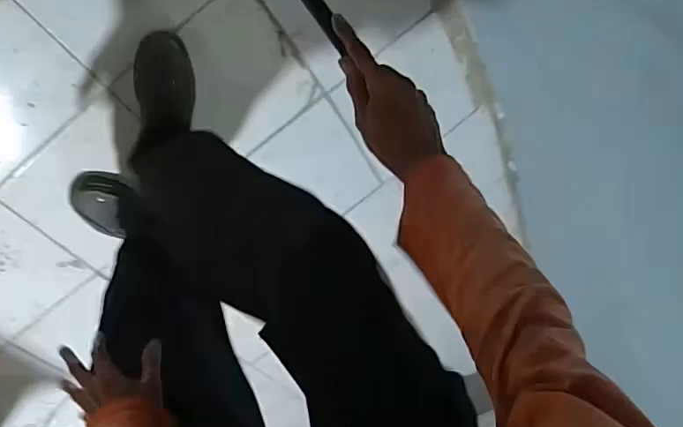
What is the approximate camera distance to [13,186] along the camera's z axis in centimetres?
85.5

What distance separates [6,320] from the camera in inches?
40.39

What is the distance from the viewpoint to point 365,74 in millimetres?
554

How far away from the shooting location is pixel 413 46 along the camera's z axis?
1090 millimetres

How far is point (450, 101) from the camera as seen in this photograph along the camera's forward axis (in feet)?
3.987

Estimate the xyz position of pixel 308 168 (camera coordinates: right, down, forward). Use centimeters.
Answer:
(-6.5, -8.8, 109.0)

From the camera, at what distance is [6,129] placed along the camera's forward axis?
0.784 meters

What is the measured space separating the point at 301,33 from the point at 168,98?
27.7 cm

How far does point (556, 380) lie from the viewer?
363 millimetres

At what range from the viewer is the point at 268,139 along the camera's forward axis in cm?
104.6

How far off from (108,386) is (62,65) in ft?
1.748

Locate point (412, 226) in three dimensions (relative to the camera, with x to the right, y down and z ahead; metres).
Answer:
(0.071, 0.012, 0.536)

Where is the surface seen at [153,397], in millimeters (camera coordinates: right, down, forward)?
(-200, 208, 557)

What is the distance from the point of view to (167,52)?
0.831 m
